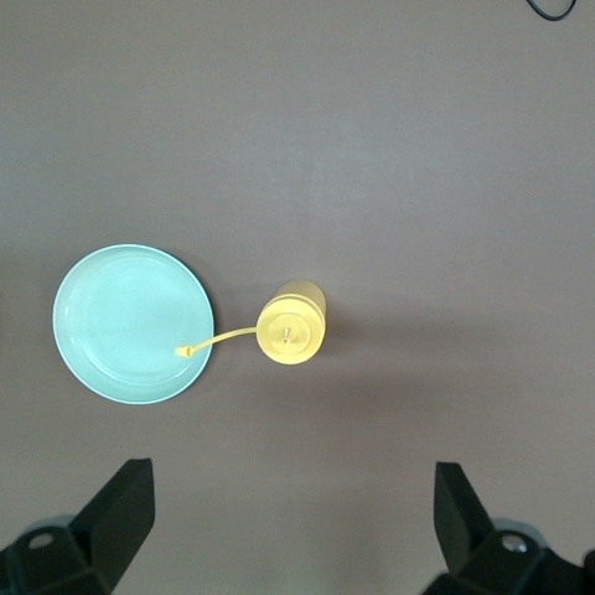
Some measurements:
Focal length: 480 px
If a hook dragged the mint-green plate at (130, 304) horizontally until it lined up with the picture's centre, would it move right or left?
right

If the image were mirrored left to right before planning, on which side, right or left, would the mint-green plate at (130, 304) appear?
right

